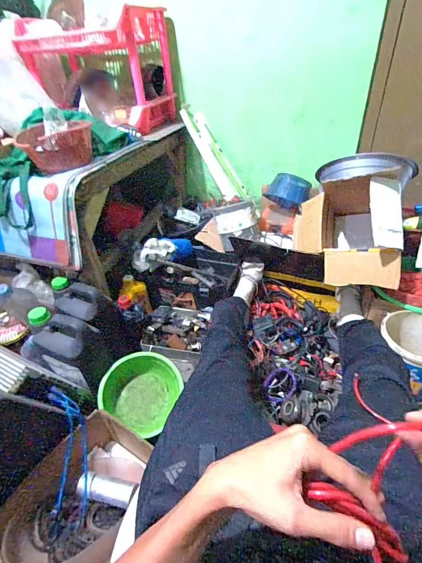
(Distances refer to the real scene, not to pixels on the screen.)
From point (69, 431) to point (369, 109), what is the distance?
1348mm

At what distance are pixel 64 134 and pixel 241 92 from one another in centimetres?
74.6

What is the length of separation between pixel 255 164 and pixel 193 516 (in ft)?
4.228

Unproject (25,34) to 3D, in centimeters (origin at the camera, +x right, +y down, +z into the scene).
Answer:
(-58.7, -78.2, 97.2)

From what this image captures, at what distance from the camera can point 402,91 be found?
1060mm

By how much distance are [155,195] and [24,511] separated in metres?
1.030

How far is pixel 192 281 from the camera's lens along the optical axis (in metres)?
1.075

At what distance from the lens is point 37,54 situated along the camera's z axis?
1.058m

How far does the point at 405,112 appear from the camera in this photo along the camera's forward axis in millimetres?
1089

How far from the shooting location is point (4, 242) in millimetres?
909

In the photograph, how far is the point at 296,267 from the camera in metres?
1.100

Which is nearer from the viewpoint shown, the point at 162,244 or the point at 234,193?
the point at 162,244

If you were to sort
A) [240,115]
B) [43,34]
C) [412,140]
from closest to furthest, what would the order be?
1. [43,34]
2. [412,140]
3. [240,115]

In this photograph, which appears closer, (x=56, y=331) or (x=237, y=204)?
(x=56, y=331)

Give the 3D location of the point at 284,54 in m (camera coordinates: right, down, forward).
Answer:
(0.264, -0.818, 1.104)

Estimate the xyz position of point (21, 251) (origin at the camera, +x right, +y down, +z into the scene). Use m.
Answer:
(-0.544, -0.086, 0.881)

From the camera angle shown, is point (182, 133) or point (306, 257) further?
point (182, 133)

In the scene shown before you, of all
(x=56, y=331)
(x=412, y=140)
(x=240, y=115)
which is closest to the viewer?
(x=56, y=331)

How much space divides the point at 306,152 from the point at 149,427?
3.698 ft

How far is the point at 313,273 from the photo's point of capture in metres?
1.088

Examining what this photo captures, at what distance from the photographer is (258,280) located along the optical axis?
1105mm

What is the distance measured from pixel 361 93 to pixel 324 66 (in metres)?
0.158

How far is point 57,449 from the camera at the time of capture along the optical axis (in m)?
0.637
